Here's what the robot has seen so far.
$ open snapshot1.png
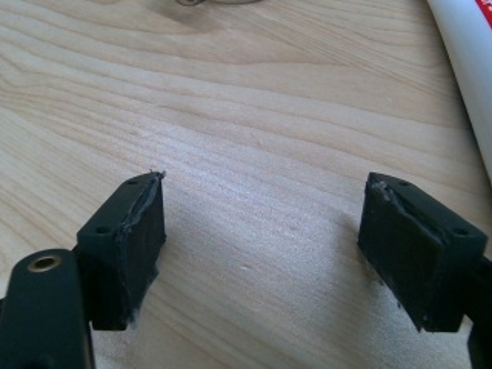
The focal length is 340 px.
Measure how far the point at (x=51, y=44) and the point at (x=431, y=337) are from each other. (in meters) 0.185 meters
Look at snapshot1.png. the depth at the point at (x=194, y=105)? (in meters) 0.133 meters
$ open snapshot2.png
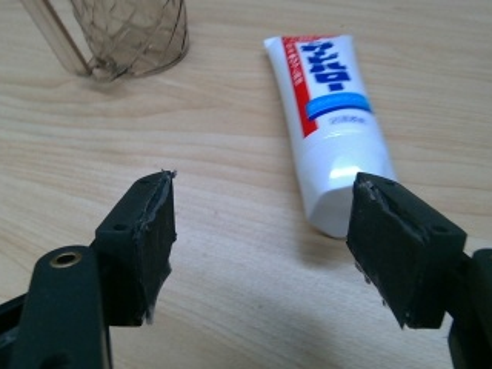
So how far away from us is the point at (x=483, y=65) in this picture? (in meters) 0.224 meters
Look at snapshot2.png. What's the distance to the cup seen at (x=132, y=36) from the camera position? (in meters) 0.205 meters
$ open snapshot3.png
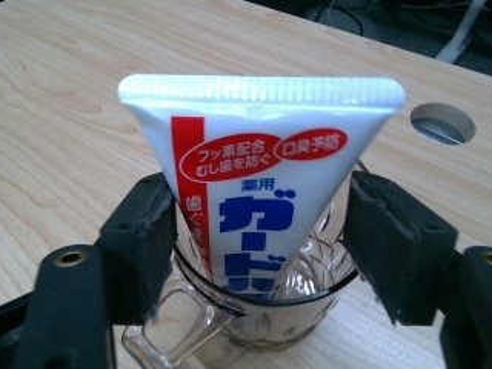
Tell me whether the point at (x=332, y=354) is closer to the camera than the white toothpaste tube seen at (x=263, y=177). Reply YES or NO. NO
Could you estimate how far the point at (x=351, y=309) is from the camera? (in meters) 0.193 meters
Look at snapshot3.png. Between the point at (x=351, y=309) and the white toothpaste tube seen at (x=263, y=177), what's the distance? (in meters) 0.158 meters
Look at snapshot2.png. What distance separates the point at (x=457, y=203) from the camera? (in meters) 0.160 meters
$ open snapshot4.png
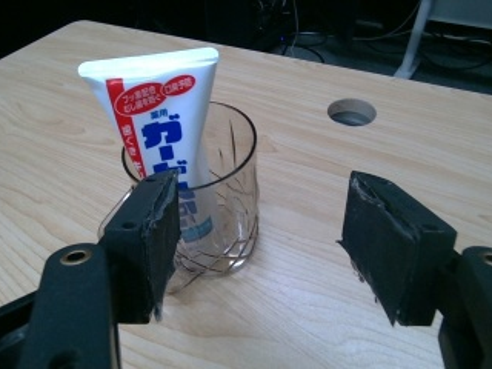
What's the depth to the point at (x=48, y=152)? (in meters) 0.351 meters
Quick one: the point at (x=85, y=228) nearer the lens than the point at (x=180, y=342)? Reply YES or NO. NO
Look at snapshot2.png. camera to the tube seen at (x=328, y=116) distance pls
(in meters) 0.144 meters
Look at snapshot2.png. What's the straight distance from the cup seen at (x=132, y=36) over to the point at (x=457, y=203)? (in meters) 0.203 meters
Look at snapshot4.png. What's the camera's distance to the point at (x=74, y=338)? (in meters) 0.048 meters
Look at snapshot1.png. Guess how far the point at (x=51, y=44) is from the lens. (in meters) 0.149 meters
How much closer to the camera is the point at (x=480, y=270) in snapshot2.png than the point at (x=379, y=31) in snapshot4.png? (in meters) 1.675 meters
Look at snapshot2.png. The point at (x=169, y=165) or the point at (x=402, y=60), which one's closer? the point at (x=169, y=165)
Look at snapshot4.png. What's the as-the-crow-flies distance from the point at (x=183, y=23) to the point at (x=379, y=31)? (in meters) 1.026 meters
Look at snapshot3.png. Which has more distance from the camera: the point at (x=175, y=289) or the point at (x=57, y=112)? the point at (x=57, y=112)
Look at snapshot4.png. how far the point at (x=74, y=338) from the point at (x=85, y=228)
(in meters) 0.258 meters
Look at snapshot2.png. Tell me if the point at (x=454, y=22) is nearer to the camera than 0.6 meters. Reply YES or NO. YES
